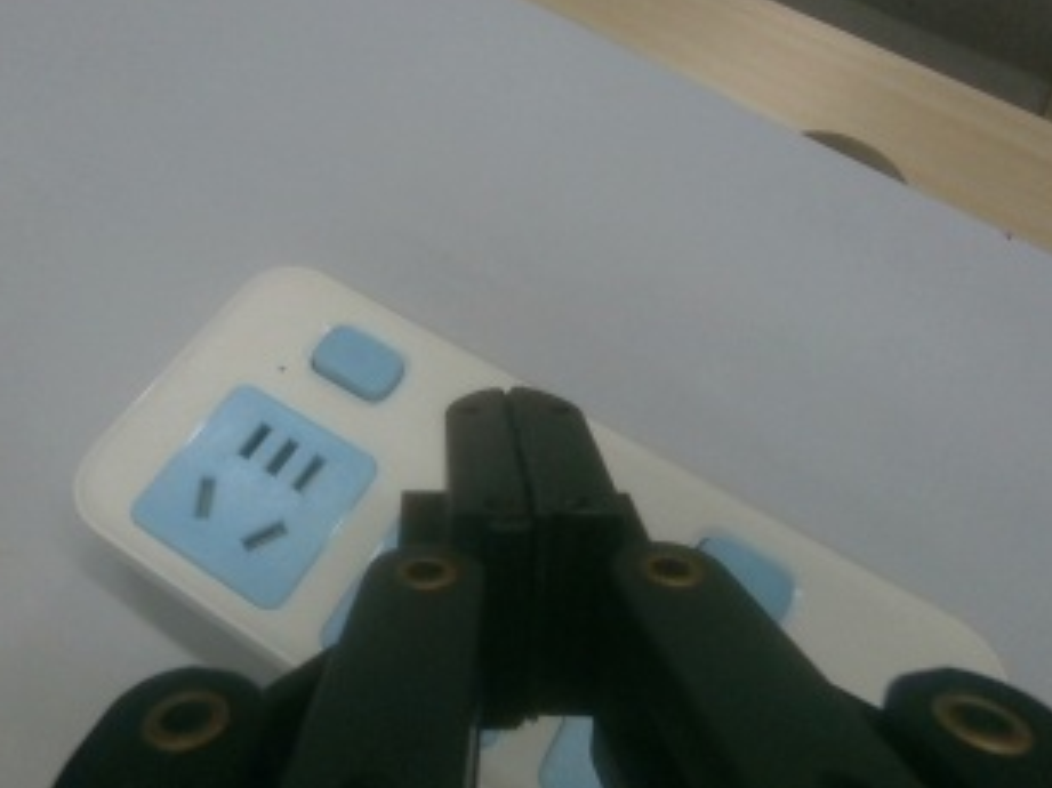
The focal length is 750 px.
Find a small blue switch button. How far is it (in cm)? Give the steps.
Position in the image: (354, 364)
Edges: (319, 339), (396, 384)
Apparent size = √((396 − 319)² + (384 − 339)²) = 89 px
Real size ≈ 1.9 cm
Distance from the camera = focal length × real size / apparent size = 750 × 1.9 / 89 = 16.0 cm
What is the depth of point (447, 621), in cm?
6.5
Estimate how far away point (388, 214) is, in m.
0.21
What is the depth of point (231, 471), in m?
0.14
